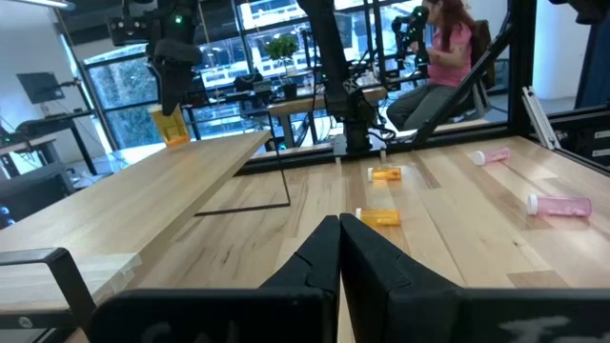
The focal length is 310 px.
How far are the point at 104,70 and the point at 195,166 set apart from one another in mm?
4922

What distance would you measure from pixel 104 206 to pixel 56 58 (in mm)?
4903

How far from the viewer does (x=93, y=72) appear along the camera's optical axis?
4243 mm

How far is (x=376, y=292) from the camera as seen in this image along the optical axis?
6.4 cm

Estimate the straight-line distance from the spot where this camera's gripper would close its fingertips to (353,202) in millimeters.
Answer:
440

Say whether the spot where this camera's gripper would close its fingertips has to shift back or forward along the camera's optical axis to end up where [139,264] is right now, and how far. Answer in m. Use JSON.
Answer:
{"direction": "forward", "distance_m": 0.091}

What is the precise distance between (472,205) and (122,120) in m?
5.007

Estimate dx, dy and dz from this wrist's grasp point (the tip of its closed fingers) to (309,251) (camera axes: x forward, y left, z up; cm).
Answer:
(-3.4, 1.0, 0.0)

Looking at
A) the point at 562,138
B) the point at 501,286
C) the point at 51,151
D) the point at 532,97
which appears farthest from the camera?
the point at 51,151

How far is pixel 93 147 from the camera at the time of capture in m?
4.136

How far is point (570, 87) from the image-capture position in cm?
324.9

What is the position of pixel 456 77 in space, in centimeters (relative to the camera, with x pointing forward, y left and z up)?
(200.2, -96.5, 63.3)

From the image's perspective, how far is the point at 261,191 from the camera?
677 millimetres

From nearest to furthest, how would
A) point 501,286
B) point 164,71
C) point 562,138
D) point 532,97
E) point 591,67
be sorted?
point 501,286 < point 164,71 < point 532,97 < point 562,138 < point 591,67

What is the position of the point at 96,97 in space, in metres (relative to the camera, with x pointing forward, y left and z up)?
(4.298, 2.977, 1.084)

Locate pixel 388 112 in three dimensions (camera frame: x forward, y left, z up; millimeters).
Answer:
(2446, -635, 490)

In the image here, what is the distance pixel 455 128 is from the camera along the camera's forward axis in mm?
793

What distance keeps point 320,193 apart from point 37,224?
42.1 centimetres

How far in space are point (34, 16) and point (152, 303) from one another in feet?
17.313

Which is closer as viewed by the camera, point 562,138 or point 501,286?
point 501,286

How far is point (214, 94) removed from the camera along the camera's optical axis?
430.4 centimetres

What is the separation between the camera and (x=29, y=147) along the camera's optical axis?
123.02 inches

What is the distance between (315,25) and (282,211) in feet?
1.288

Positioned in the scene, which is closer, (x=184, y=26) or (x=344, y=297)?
(x=344, y=297)

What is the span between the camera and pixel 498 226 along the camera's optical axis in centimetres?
40.3

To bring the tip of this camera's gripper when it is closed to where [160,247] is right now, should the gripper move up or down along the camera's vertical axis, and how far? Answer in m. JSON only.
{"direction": "down", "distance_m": 0.034}
